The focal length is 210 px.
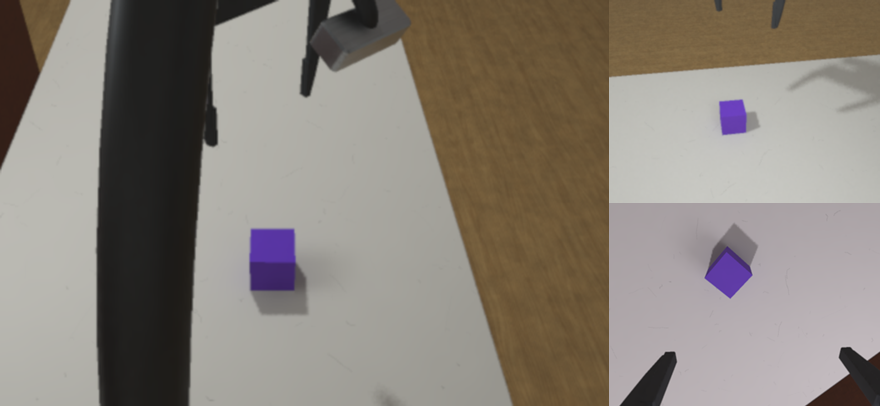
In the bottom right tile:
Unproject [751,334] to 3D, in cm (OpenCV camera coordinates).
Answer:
(1.4, 5.8, 39.9)

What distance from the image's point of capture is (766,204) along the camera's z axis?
12.05 inches

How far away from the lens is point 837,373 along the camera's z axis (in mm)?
452

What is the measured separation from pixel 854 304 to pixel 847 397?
355 mm

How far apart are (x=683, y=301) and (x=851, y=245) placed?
0.29m

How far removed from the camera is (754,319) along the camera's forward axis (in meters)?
0.39

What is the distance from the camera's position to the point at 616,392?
0.44m

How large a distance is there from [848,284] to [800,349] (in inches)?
5.99

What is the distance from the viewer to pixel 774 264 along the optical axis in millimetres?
344

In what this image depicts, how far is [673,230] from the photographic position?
0.31m

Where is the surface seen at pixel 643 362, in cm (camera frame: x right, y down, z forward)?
(-20.3, 11.5, 41.3)

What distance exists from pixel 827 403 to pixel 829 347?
31.6cm

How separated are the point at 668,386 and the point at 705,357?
0.373ft

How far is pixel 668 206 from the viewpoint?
300 mm

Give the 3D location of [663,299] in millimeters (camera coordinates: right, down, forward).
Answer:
(-140, -8, 359)

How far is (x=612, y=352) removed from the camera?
40.0cm

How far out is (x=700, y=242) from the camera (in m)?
0.32
